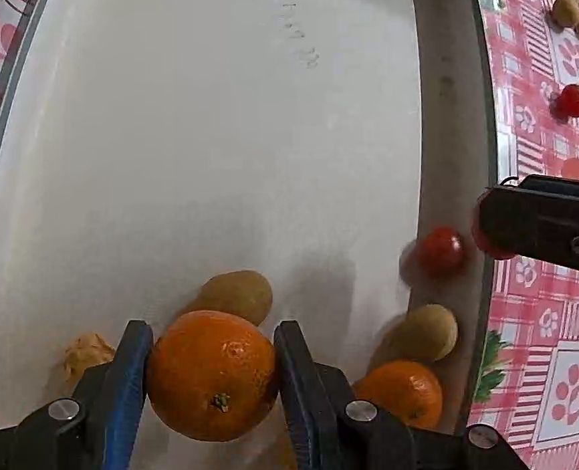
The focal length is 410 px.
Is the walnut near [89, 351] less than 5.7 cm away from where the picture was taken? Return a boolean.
false
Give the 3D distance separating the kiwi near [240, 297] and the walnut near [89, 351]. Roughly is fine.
6 cm
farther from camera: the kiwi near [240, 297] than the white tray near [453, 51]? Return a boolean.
false
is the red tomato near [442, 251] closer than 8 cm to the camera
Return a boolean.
false
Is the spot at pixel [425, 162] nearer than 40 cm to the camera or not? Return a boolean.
true
